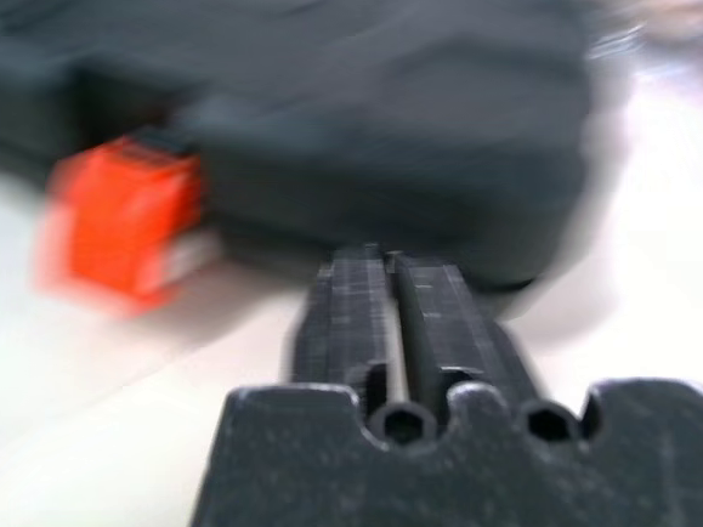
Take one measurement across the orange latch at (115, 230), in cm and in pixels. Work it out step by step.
Real size ≈ 4.4 cm
Opposite edges: (96, 293), (143, 142)
Size in the image = √((143 - 96)² + (293 - 142)²) = 158 px
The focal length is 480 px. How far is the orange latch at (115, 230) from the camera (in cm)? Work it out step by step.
Distance from the camera = focal length × real size / size in the image = 480 × 4.4 / 158 = 13.4 cm
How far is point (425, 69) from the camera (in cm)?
15.9
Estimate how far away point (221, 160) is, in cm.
12.6
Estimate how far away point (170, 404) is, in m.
0.134
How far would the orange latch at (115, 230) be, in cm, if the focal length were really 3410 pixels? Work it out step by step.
Distance from the camera = focal length × real size / size in the image = 3410 × 4.4 / 158 = 95.0 cm
